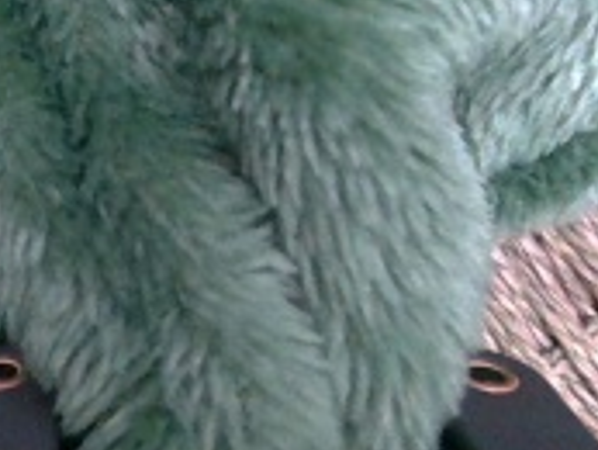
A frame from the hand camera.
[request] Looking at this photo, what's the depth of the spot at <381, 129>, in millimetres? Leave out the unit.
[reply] 73
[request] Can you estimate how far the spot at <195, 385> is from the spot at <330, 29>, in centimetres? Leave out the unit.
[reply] 4
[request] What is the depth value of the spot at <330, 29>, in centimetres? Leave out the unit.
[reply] 7
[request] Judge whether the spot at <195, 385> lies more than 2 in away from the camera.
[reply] Yes
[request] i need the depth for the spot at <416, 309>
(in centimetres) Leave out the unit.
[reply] 7
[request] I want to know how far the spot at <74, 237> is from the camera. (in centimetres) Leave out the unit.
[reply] 7
